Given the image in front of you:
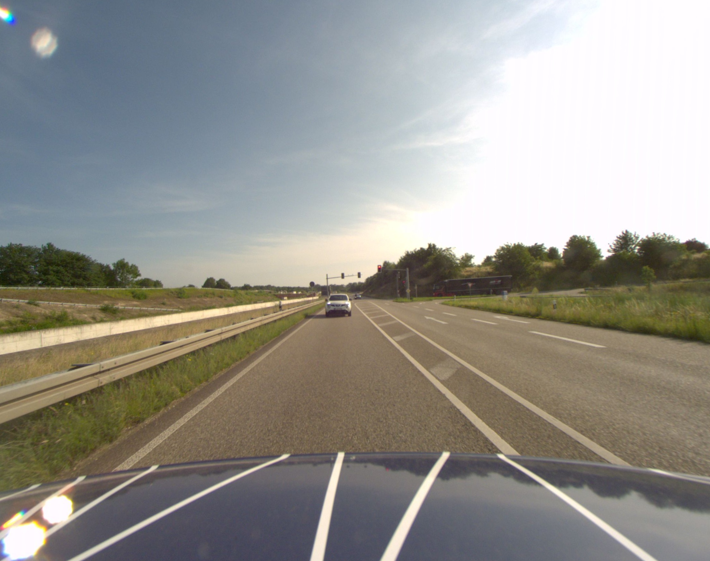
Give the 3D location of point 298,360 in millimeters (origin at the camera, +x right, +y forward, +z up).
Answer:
(-1486, 7882, -2076)

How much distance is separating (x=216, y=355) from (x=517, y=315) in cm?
1819

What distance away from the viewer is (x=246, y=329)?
29.0 feet

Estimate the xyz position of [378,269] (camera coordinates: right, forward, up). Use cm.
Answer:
(383, 5378, 182)

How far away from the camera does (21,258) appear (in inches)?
2873

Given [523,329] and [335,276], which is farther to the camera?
[335,276]

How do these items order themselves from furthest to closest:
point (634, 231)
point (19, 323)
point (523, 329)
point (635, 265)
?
point (634, 231) → point (635, 265) → point (19, 323) → point (523, 329)

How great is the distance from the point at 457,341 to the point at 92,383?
9.03 metres

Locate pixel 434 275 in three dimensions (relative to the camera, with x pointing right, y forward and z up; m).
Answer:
(19.95, 79.72, 1.06)

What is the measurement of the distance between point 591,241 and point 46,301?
109840mm

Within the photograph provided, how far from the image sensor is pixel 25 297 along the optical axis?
51756 mm

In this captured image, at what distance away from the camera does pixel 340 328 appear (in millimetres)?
14341

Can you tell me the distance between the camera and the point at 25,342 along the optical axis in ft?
98.6

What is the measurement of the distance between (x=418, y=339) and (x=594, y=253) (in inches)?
3281

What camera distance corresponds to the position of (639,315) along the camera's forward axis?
12.6 m

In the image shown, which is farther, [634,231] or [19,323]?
[634,231]

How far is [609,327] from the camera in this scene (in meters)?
12.6

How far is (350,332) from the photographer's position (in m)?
12.9

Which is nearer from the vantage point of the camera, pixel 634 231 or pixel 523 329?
pixel 523 329

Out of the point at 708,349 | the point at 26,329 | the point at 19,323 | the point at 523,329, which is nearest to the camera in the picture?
the point at 708,349

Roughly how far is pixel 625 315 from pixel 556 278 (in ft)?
239

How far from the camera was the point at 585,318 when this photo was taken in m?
14.2

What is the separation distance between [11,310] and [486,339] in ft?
201
